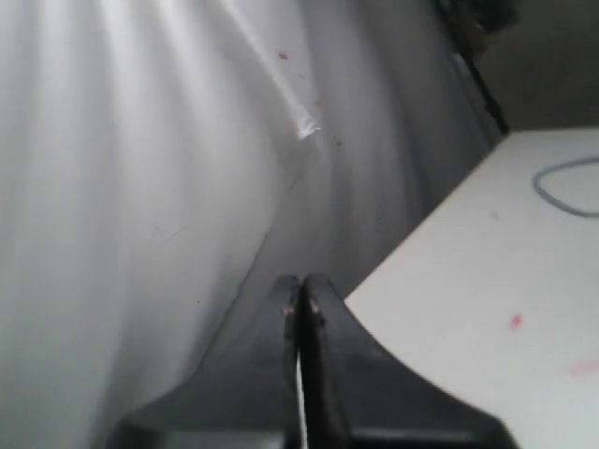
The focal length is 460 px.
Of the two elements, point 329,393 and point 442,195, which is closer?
point 329,393

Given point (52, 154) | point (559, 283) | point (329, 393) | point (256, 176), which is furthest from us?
point (256, 176)

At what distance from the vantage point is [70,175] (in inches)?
33.14

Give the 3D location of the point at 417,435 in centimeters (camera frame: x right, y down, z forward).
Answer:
(1.3, 2.5, 5.1)

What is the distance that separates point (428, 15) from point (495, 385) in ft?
3.633

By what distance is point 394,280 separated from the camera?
0.840m

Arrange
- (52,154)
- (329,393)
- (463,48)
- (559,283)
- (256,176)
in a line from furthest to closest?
(463,48)
(256,176)
(52,154)
(559,283)
(329,393)

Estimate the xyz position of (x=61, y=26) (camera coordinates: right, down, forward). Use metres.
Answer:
(-0.415, -0.311, 0.816)

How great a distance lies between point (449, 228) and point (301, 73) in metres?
0.517

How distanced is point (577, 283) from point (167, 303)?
73.7 cm

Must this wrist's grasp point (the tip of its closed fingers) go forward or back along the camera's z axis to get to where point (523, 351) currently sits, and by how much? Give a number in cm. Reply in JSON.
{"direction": "forward", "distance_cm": 46.2}

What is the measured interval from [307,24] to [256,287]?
0.644m

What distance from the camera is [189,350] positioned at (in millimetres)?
998

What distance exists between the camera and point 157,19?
91.8cm

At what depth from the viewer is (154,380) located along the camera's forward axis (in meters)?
0.967

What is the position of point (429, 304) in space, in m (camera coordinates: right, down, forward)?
(0.210, 0.161, 0.740)

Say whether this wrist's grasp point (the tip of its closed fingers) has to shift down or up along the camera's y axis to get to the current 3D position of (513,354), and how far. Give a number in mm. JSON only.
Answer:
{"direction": "down", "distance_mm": 159}

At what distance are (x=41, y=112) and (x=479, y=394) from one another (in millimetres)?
809

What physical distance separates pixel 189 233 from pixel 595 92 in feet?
4.269

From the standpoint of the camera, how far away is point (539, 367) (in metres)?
0.553

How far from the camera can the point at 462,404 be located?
0.062 meters

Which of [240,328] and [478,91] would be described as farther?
[478,91]

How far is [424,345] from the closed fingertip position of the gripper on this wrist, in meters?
0.611

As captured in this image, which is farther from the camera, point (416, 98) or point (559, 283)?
point (416, 98)

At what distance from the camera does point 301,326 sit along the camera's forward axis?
0.326 ft

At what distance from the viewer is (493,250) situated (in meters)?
0.764

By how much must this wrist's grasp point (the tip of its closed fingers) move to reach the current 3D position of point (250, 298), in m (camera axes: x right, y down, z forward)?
(-0.114, 0.193, 0.967)
